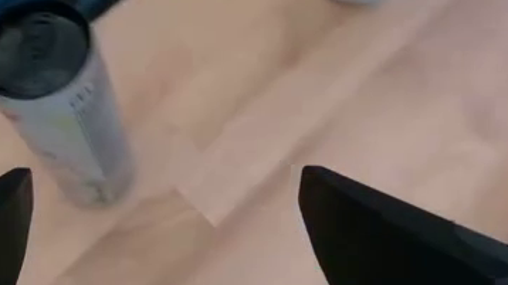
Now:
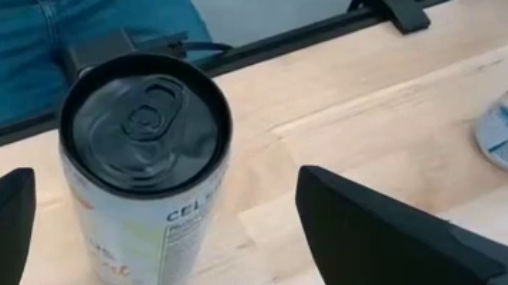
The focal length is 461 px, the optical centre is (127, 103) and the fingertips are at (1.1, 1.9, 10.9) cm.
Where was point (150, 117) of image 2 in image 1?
[37, 42]
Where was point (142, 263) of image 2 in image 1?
[78, 153]
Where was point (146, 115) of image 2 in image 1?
[34, 42]
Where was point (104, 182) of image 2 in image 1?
[21, 95]
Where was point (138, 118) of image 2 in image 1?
[29, 46]
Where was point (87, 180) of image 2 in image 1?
[7, 98]
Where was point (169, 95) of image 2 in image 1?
[44, 24]
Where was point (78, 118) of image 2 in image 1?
out of view
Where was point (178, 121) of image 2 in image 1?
[57, 38]
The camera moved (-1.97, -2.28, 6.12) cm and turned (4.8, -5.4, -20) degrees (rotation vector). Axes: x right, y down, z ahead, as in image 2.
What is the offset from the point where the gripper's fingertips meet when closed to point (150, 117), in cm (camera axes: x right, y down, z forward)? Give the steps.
In image 1: (37, 42)
Lens distortion: small
Without the rotation = (37, 42) rotated by (-4.8, 5.4, 20) degrees = (100, 62)
Parallax in y = 62 - 117 = -55 px
Pixels from centre = 62 - 103 = -41 px
Depth = (focal length · move down - pixels from centre · move ahead) / parallax = (461 · (-2.28) - (-41) · 6.12) / (-55) = (-1051.08 - (-250.92)) / (-55) = -800.16 / (-55) = 14.5 cm
Right of the camera = (x - centre x) · depth / focal length = (150 - 127) · 14.5 / 461 = 0.7 cm
Down from the camera = (y - centre y) · depth / focal length = (117 - 103) · 14.5 / 461 = 0.4 cm
Offset = (right, down, depth) - fingertips = (0.7, 0.4, 14.5) - (1.1, 1.9, 10.9) = (-0.4, -1.5, 3.6) cm
Is that point where the fingertips would close? no
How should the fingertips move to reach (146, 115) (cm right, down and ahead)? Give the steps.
In image 1: (34, 42)
Lens distortion: small
Without the rotation = (34, 42) rotated by (-4.8, 5.4, 20) degrees = (98, 61)
Parallax in y = 61 - 115 = -54 px
Pixels from centre = 61 - 103 = -42 px
Depth = (focal length · move down - pixels from centre · move ahead) / parallax = (461 · (-2.28) - (-42) · 6.12) / (-54) = (-1051.08 - (-257.04)) / (-54) = -794.04 / (-54) = 14.7 cm
Right of the camera = (x - centre x) · depth / focal length = (146 - 127) · 14.7 / 461 = 0.6 cm
Down from the camera = (y - centre y) · depth / focal length = (115 - 103) · 14.7 / 461 = 0.4 cm
Offset = (right, down, depth) - fingertips = (0.6, 0.4, 14.7) - (1.1, 1.9, 10.9) = (-0.5, -1.5, 3.8) cm
Is that point where the fingertips would close? no
